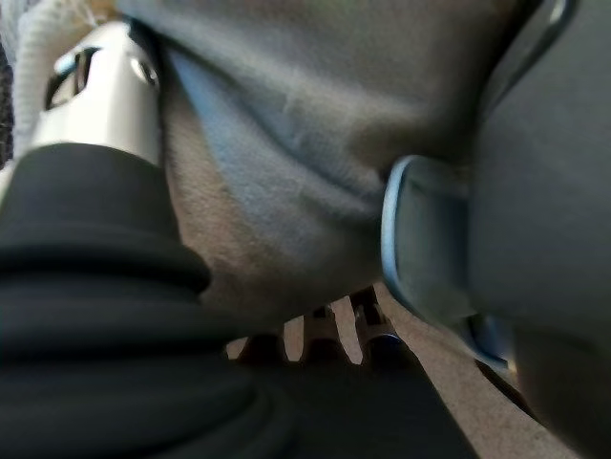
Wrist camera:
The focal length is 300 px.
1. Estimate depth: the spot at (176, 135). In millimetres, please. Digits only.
74
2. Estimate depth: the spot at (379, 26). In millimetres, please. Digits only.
60
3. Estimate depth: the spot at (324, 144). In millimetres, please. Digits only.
69
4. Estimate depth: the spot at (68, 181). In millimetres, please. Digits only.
45
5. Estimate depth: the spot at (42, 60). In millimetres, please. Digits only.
70
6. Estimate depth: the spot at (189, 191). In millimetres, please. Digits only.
75
